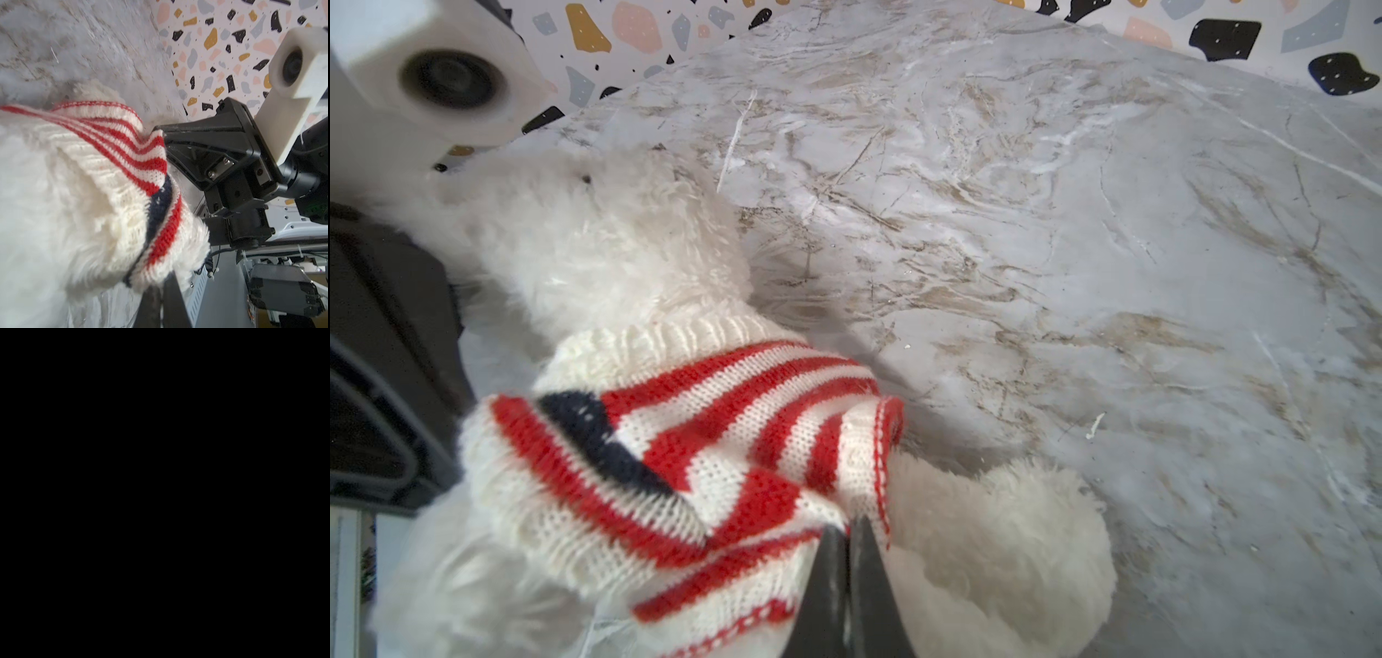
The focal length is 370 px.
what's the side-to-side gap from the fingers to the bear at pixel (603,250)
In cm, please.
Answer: Left: 8.9 centimeters.
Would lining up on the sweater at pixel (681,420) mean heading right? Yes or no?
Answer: No.
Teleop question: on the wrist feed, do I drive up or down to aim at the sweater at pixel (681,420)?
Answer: Up.
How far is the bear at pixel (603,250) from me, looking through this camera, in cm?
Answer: Roughly 13.7 centimeters.
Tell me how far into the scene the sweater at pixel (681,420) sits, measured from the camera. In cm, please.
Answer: Roughly 9.9 centimeters.
